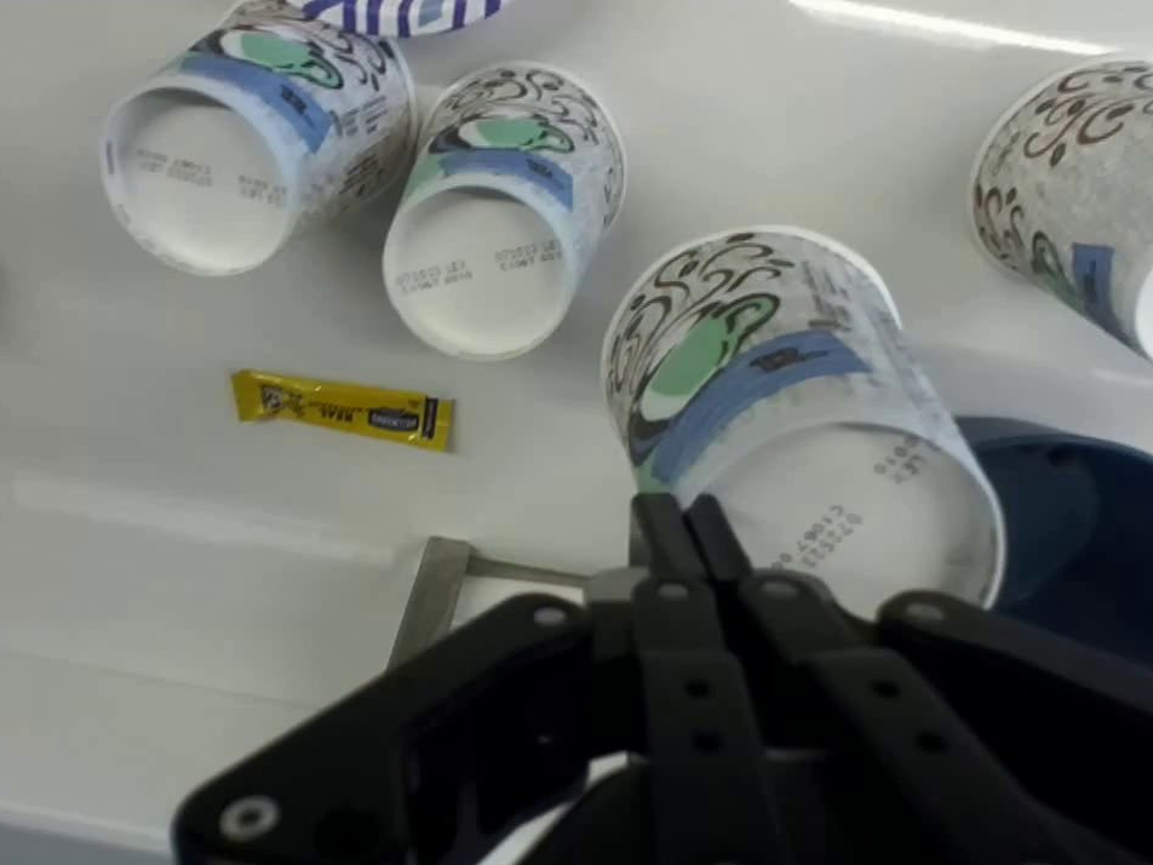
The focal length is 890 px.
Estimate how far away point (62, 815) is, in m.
0.503
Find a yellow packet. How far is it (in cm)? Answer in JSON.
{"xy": [399, 416], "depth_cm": 44.3}
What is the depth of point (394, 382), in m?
0.438
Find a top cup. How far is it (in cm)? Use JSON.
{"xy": [1130, 185], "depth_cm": 26.9}
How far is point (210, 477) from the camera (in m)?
0.485
